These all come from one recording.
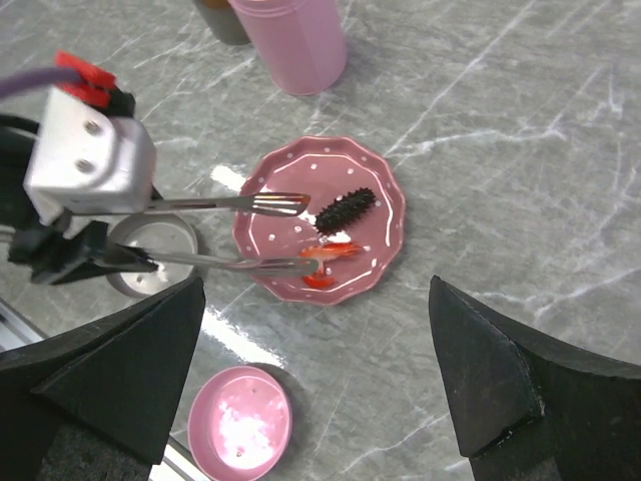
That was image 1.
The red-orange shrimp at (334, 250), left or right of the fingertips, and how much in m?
Right 0.010 metres.
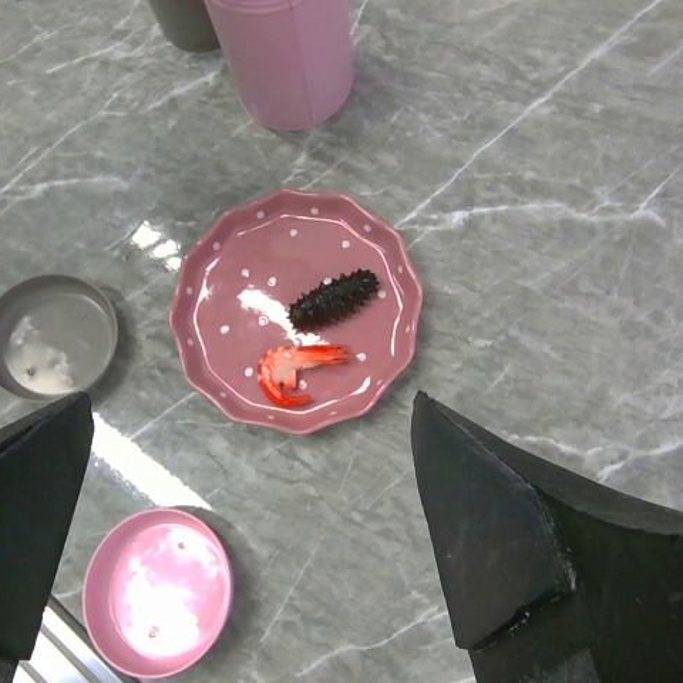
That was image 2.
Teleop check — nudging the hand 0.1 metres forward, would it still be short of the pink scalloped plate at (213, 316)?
Yes.
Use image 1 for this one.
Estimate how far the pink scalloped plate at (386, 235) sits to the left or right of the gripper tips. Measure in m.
Right 0.067 metres.
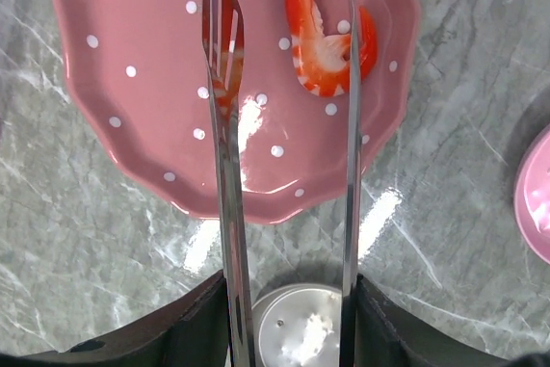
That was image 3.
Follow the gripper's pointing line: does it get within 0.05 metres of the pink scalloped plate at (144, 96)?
No.
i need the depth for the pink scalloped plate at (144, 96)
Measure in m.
0.227 metres.
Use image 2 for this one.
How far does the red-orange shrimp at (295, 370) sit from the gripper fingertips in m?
0.285 metres.
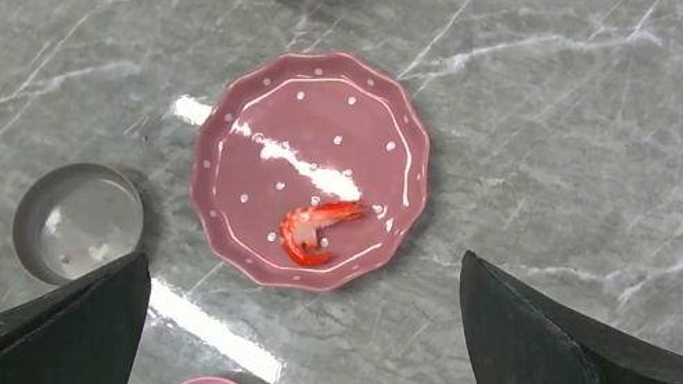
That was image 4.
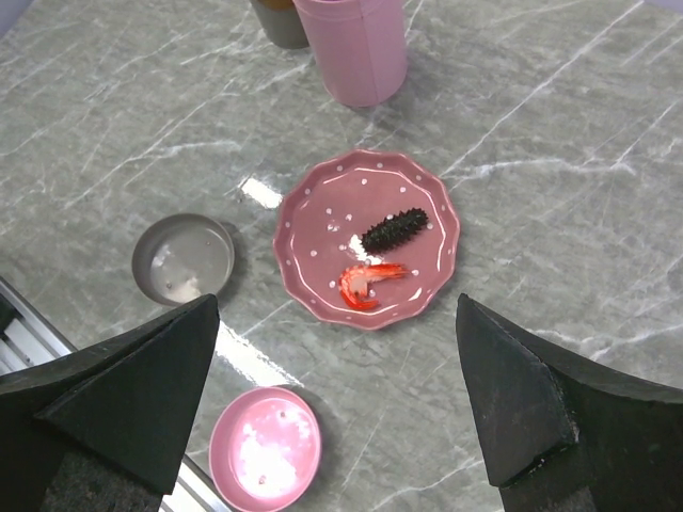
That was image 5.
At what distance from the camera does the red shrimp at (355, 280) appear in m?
0.433 metres.
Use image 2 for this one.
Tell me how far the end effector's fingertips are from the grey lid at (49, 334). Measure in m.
0.383 metres.
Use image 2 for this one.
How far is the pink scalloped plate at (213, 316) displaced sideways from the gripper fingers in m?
Left 0.041 metres.
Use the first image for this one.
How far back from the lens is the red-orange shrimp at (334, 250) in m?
0.428 metres.
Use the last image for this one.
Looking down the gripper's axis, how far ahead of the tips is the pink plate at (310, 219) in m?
0.249 metres.
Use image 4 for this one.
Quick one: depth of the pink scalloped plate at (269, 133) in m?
0.460 metres.
